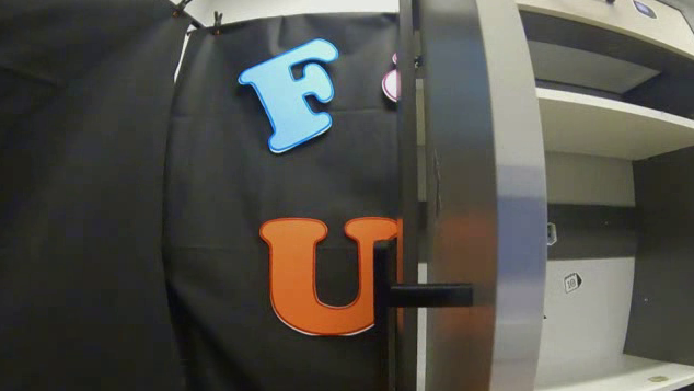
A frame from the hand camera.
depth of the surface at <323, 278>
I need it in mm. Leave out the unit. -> 702
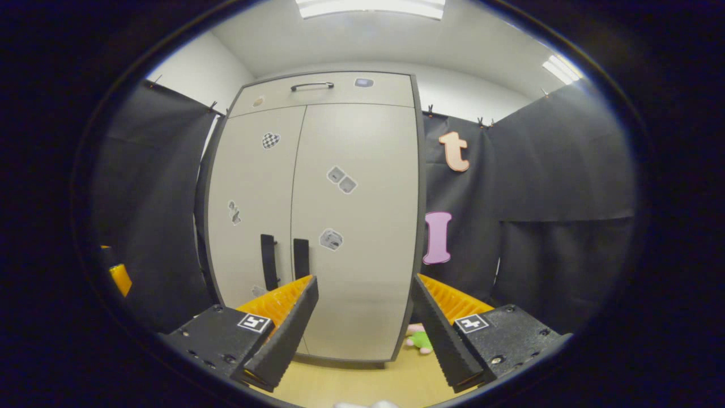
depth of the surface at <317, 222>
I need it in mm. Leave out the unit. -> 351
